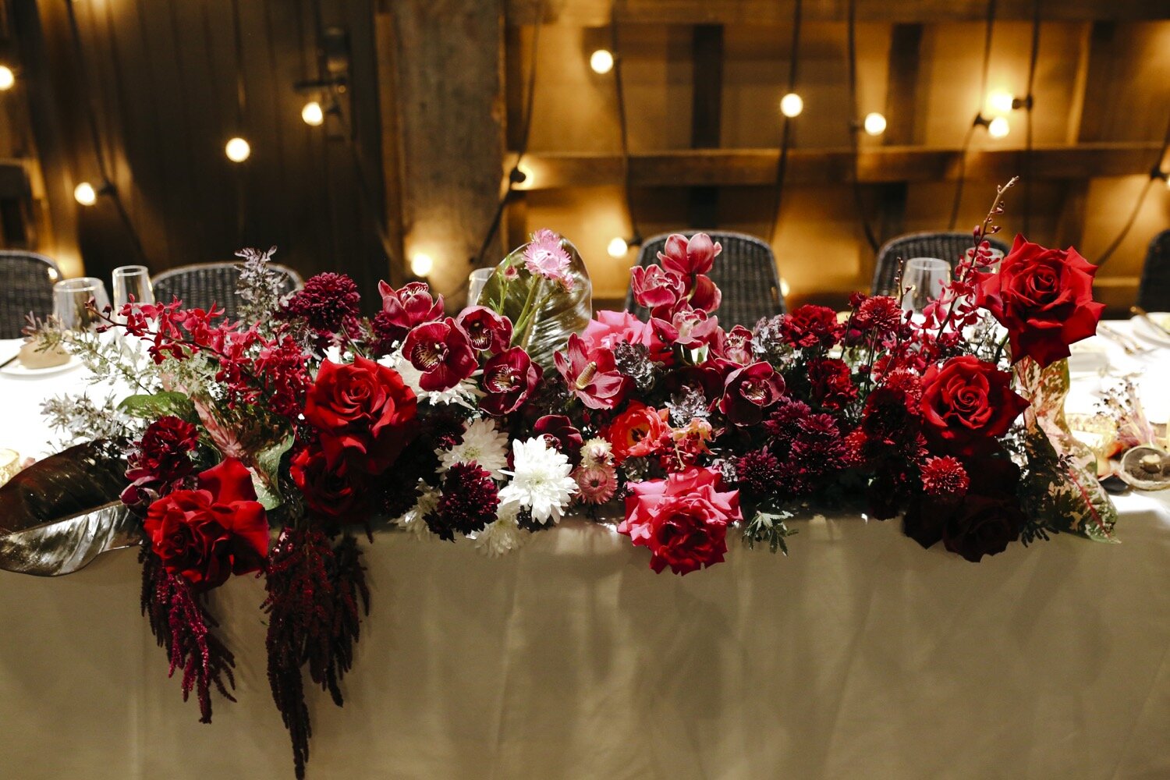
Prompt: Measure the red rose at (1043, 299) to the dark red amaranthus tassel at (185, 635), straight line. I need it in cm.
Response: It's about 93 centimeters.

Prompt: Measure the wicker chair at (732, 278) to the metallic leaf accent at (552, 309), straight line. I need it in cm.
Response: It's about 138 centimeters.

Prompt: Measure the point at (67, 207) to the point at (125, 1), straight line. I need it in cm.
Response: It's about 57 centimeters.

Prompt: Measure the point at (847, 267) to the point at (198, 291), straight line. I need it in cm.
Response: It's about 198 centimeters.

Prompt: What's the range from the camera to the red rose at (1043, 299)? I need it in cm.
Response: Somewhere near 133 centimeters.

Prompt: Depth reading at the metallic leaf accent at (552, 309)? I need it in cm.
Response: 146 centimeters.

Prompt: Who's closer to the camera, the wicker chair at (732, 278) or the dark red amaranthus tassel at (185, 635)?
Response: the dark red amaranthus tassel

